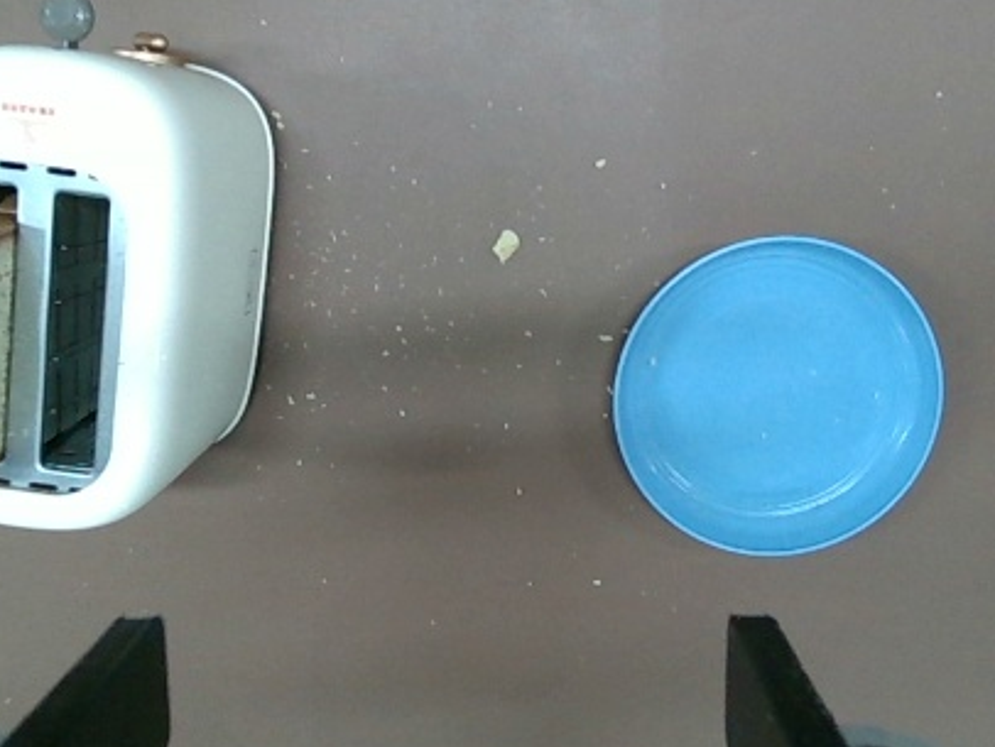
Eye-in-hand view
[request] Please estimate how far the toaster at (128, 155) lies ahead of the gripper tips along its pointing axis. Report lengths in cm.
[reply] 25.7 centimeters
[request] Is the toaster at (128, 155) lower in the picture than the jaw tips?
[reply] no
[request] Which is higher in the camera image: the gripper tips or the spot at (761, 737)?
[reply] the gripper tips
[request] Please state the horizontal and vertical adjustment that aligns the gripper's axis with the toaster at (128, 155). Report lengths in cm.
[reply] left 15.6 centimeters and up 9.3 centimeters
